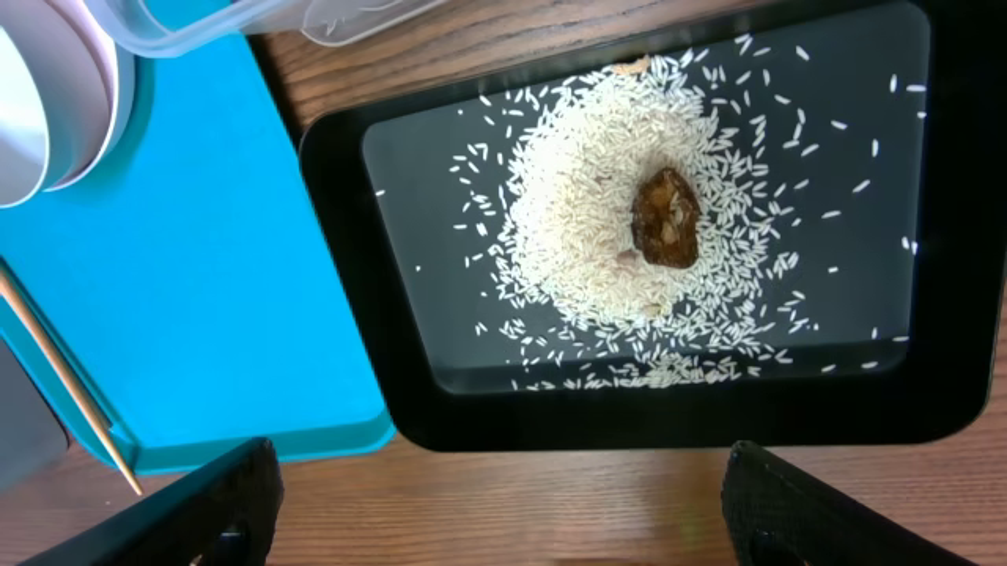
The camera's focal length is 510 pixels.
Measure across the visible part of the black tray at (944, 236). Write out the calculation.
Physical size ≈ 19.5 cm
Edge pixels: (652, 33), (659, 446)
Apparent size = sqrt((659 - 652)^2 + (446 - 33)^2) = 413 px
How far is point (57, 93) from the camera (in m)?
0.243
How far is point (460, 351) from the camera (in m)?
0.302
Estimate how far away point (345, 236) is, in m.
0.257
